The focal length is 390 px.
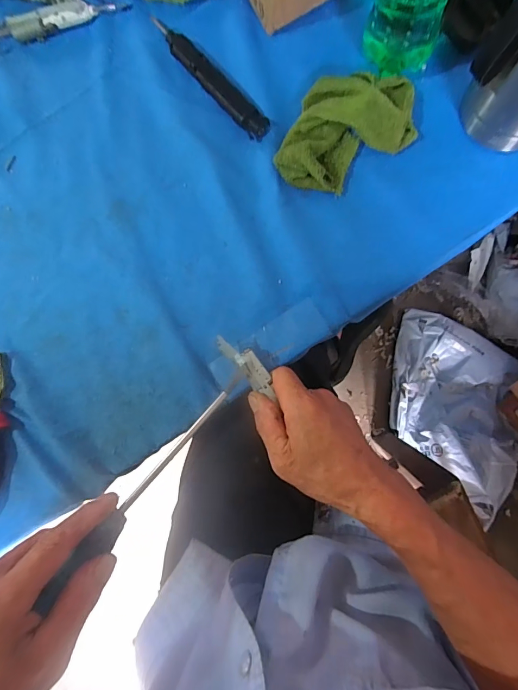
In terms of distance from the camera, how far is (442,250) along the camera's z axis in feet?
1.139

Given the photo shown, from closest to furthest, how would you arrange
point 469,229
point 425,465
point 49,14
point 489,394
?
1. point 469,229
2. point 49,14
3. point 425,465
4. point 489,394

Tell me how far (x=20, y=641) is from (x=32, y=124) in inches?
17.70

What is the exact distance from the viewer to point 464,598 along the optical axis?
0.275 m

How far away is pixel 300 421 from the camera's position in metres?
0.313

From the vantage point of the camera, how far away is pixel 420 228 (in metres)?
0.351

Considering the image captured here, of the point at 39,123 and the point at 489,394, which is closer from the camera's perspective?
the point at 39,123

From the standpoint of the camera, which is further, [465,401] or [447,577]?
[465,401]

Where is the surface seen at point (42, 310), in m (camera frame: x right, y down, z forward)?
(-0.217, -0.035, 0.387)

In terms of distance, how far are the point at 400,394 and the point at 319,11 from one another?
75.3cm

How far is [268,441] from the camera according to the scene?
32.4 centimetres

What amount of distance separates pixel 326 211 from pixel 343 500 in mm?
250

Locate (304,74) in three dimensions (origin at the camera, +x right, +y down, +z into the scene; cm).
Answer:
(4.3, -25.7, 36.7)

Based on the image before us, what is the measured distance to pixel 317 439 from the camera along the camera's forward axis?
30.7 cm

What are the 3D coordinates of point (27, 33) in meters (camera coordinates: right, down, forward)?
(-0.236, -0.319, 0.395)

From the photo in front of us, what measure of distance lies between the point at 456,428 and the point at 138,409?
29.83 inches

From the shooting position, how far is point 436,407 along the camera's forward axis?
90.3 cm

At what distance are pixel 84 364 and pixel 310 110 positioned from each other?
31.7cm

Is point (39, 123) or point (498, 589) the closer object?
point (498, 589)

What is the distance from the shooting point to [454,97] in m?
0.348

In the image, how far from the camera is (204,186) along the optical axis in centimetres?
37.4

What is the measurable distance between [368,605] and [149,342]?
12.10 inches

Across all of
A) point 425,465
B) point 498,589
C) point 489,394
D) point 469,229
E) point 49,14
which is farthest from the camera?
point 489,394
